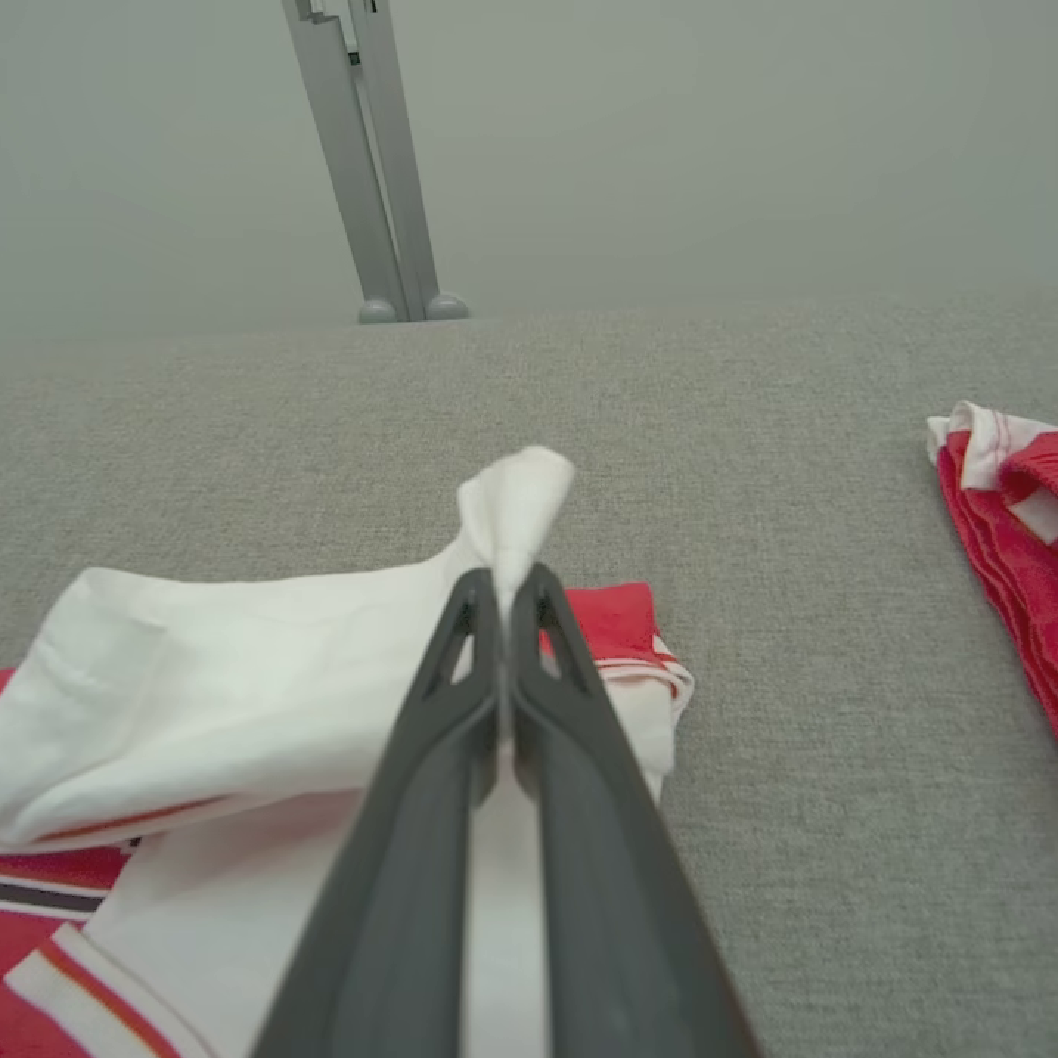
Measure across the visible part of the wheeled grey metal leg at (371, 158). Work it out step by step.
Real size ≈ 7.6 cm
Endpoints: (327, 169), (412, 149)
Size in the image = √((412 − 327)² + (169 − 149)²) = 87 px
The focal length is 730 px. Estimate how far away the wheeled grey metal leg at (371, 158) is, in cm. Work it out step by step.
Distance = focal length × real size / size in the image = 730 × 7.6 / 87 = 63.8 cm
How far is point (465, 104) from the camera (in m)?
0.567
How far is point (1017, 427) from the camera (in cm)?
24.1
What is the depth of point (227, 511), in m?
0.284
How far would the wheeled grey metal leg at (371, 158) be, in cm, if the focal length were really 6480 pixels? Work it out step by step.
Distance = focal length × real size / size in the image = 6480 × 7.6 / 87 = 566.1 cm
